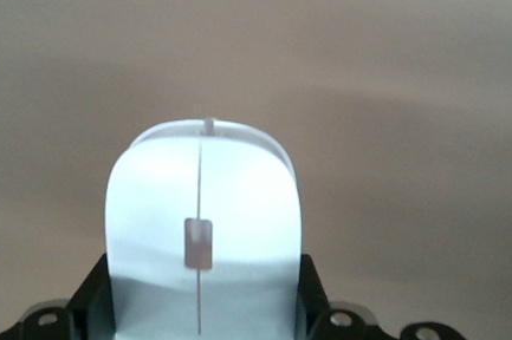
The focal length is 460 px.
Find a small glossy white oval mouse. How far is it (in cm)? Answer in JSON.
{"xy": [202, 214], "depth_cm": 12.3}
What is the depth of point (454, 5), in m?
0.24
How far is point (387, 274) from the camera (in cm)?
28.3
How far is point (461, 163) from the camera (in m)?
0.26
